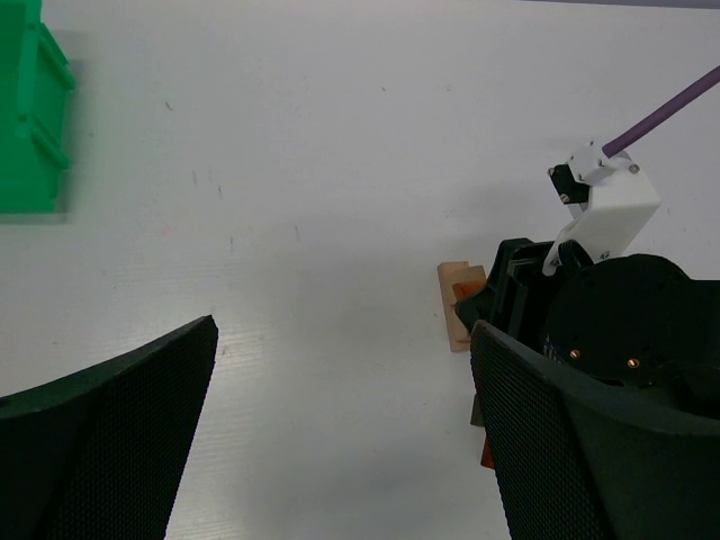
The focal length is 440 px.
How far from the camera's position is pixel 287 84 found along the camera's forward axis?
1.614 ft

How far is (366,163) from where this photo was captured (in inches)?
18.96

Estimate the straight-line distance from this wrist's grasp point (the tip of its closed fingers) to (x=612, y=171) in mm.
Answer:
189

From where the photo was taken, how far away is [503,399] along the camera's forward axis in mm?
114

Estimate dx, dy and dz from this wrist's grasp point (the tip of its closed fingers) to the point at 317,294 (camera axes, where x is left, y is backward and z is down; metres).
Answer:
(0.034, -0.282, 0.003)

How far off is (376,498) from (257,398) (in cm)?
13.8

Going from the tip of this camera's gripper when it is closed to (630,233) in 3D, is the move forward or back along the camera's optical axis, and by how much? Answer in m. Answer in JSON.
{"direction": "forward", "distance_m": 0.118}

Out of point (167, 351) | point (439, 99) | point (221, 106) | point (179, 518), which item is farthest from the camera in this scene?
point (439, 99)

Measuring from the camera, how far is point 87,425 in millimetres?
80

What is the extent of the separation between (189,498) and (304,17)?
1.720 feet

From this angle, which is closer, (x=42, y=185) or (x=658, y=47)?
(x=42, y=185)

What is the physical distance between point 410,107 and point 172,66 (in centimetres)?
26.6

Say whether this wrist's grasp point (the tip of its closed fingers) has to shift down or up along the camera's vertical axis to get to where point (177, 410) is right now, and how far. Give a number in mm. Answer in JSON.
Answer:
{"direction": "down", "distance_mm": 19}

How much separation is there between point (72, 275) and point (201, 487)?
22.1cm

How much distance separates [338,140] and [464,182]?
5.88 inches

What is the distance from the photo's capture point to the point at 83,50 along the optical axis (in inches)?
18.09

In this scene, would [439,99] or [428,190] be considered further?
[439,99]

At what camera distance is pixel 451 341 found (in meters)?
0.44

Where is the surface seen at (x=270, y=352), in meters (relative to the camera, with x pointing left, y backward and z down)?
(0.081, -0.407, 0.074)

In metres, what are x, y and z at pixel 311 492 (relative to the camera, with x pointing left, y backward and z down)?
(0.041, -0.380, 0.190)

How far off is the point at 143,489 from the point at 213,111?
1.444 ft

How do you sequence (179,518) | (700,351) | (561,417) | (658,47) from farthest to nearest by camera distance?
(658,47), (179,518), (700,351), (561,417)

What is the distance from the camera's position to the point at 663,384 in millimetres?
172

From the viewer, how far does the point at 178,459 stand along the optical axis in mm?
119

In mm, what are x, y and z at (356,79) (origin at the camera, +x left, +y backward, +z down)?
(3, -511, -225)

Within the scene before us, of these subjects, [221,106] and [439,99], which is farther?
[439,99]

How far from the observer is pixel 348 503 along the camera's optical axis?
383mm
